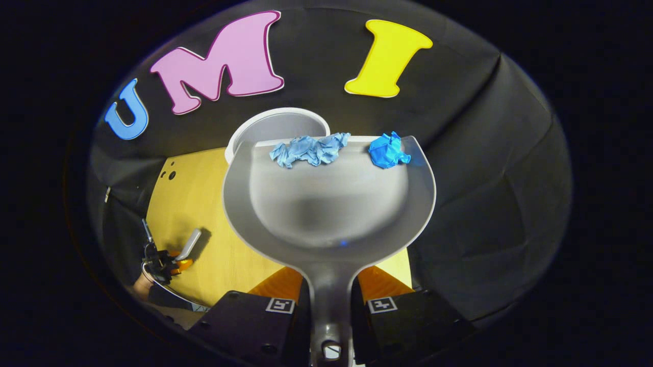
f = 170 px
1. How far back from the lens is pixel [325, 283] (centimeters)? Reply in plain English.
From where the picture was taken, pixel [325, 283] is about 9.7 cm away.
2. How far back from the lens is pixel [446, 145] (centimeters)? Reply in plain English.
From where the picture was taken, pixel [446, 145] is about 35.0 cm away.
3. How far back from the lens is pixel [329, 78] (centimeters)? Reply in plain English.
From where the picture was taken, pixel [329, 78] is about 21.8 cm away.
